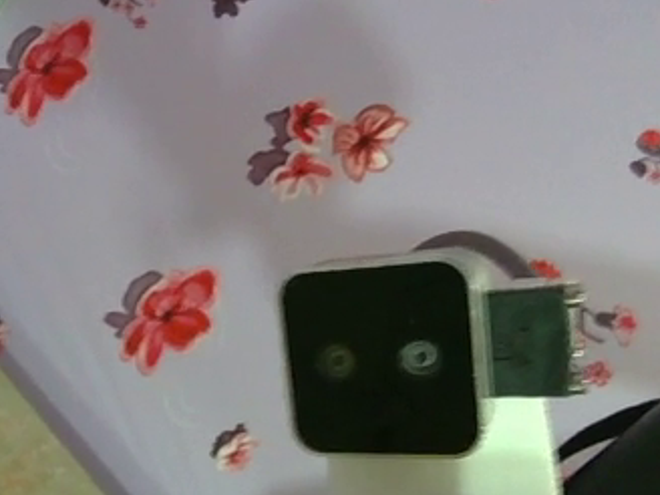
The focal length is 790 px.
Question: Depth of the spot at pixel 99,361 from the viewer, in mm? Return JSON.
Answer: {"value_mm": 740}

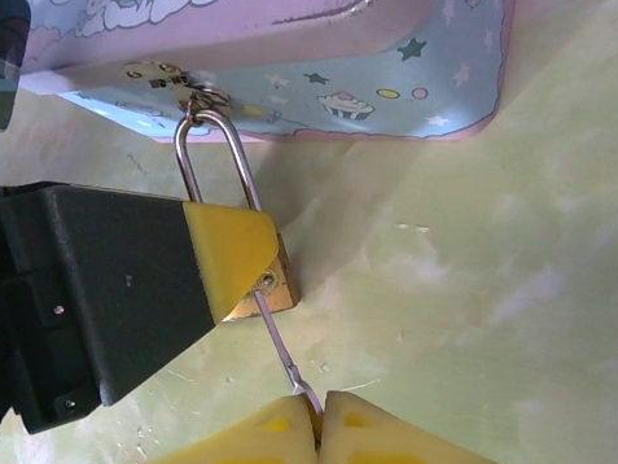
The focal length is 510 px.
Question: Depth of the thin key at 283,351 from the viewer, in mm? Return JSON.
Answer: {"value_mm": 176}

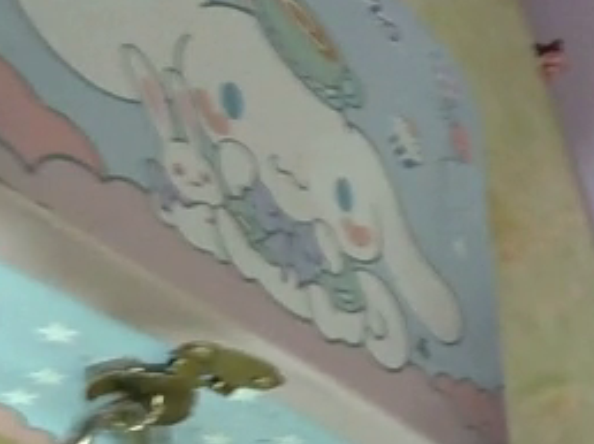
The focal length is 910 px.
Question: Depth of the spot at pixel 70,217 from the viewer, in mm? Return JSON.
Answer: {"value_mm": 125}

